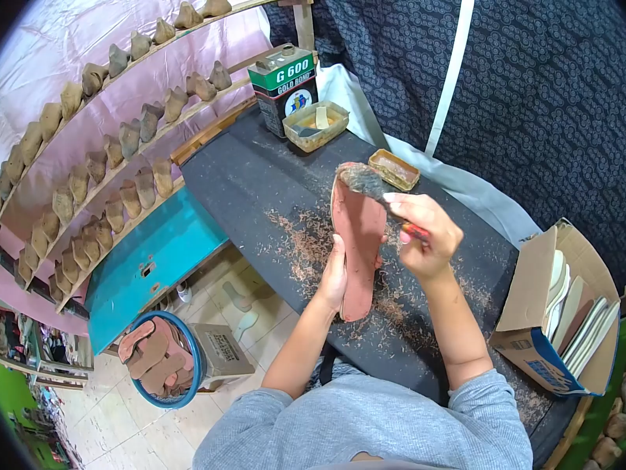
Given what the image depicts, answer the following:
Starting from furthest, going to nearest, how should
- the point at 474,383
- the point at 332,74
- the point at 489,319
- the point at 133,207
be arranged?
1. the point at 332,74
2. the point at 133,207
3. the point at 489,319
4. the point at 474,383

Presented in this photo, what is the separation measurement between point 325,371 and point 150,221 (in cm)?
97.7

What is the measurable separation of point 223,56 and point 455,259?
1.29 m

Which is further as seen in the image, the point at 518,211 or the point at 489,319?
the point at 518,211

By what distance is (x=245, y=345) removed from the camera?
1240mm

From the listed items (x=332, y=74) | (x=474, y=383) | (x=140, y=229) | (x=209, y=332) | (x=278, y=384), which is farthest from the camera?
(x=209, y=332)

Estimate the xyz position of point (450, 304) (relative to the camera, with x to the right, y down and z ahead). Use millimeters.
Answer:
(173, 88, 259)

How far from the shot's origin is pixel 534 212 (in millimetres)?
514

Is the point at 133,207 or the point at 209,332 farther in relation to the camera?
the point at 209,332

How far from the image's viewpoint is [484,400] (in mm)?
185

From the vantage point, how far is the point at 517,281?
34.9 centimetres

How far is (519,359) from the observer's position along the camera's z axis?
303 millimetres

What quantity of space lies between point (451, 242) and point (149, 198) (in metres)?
0.81

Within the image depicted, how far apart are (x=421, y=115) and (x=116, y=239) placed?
3.485 ft

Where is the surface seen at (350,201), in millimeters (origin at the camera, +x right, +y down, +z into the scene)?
(51, -45, 318)

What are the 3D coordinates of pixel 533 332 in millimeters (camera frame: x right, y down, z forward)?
(359, 163, 244)

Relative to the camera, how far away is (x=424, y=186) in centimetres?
55.8

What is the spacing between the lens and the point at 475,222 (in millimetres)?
505

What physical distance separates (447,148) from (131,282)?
1311mm

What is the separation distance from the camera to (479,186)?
24.76 inches

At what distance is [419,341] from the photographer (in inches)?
15.94

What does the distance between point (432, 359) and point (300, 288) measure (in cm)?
30.5

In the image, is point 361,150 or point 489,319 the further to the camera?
point 361,150
